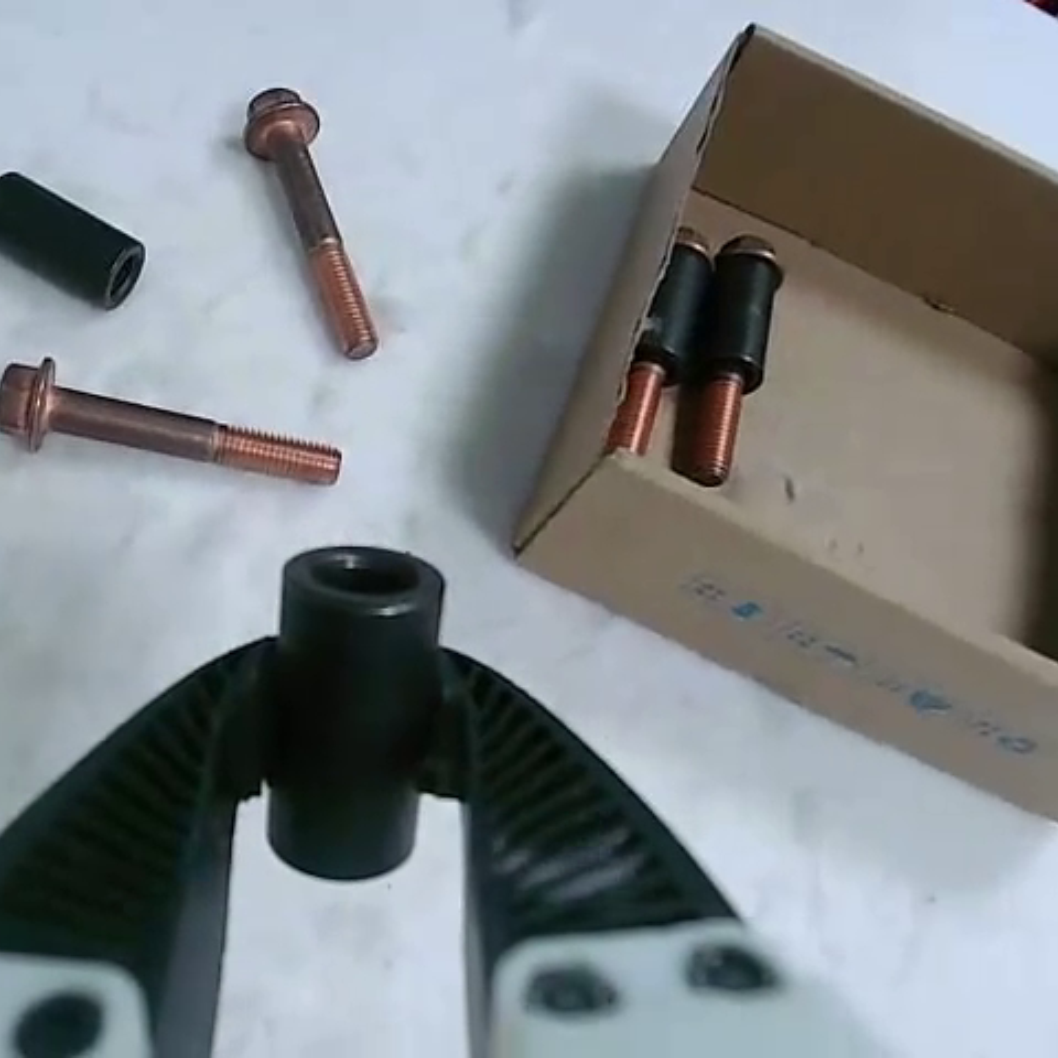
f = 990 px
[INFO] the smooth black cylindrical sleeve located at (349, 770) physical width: 0.021 metres
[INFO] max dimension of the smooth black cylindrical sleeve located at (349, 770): 0.042 metres
